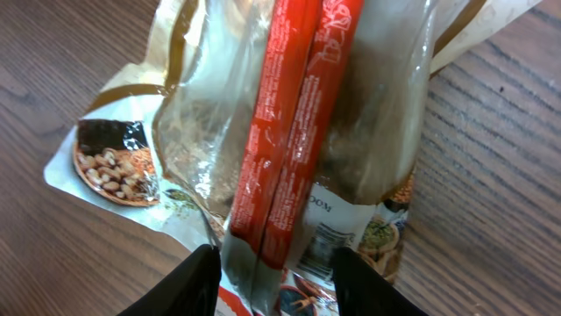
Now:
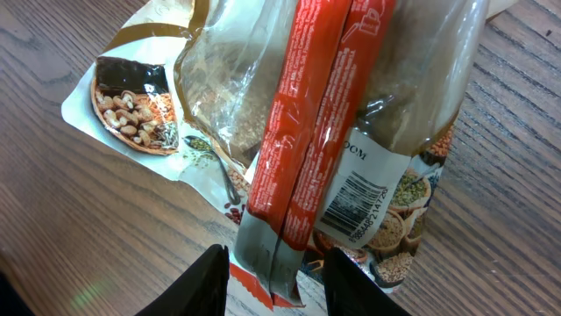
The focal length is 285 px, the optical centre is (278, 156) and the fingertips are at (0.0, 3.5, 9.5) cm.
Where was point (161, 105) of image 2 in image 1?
[142, 159]
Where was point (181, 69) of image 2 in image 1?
[158, 127]
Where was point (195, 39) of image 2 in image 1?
[171, 96]
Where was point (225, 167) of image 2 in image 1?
[206, 215]
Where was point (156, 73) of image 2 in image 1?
[136, 129]
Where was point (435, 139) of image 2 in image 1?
[396, 188]
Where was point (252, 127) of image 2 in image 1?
[226, 182]
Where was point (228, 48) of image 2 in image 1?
[201, 108]
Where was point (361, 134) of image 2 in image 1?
[325, 189]
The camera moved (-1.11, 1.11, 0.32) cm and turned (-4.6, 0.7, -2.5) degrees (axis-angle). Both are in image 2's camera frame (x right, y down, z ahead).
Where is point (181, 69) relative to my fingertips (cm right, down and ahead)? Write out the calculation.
Match in image 1: (158, 127)
Lens distortion: small
Without the rotation = (158, 127) rotated by (4.6, -0.7, 2.5) degrees = (154, 98)
Shift in y = 98 - 69 = 29 px
Pixels from centre = 98 - 156 = -58 px
Depth = (focal length * move down - pixels from centre * move ahead) / shift = (285 * 1.11 - (-58) * 0.32) / 29 = (316.35 - (-18.56)) / 29 = 334.91 / 29 = 11.5 cm
Right of the camera = (x - centre x) * depth / focal length = (181 - 278) * 11.5 / 285 = -3.9 cm
Down from the camera = (y - centre y) * depth / focal length = (69 - 156) * 11.5 / 285 = -3.5 cm
From the fingertips = (right, down, depth) - fingertips = (-3.9, -3.5, 11.5) - (0.0, 3.5, 9.5) = (-3.9, -7.0, 2.0) cm
Between the fingers? no
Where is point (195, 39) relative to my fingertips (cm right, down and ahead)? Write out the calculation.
Match in image 1: (171, 96)
Lens distortion: small
Without the rotation = (171, 96) rotated by (4.6, -0.7, 2.5) degrees = (168, 66)
Shift in x = 168 - 195 = -27 px
Pixels from centre = 168 - 278 = -110 px
Depth = (focal length * move right - pixels from centre * move ahead) / shift = (285 * (-1.11) - (-110) * 0.32) / (-27) = (-316.35 - (-35.2)) / (-27) = -281.15 / (-27) = 10.4 cm
Right of the camera = (x - centre x) * depth / focal length = (195 - 278) * 10.4 / 285 = -3.0 cm
Down from the camera = (y - centre y) * depth / focal length = (39 - 156) * 10.4 / 285 = -4.3 cm
From the fingertips = (right, down, depth) - fingertips = (-3.0, -4.3, 10.4) - (0.0, 3.5, 9.5) = (-3.0, -7.8, 0.9) cm
Between the fingers? no
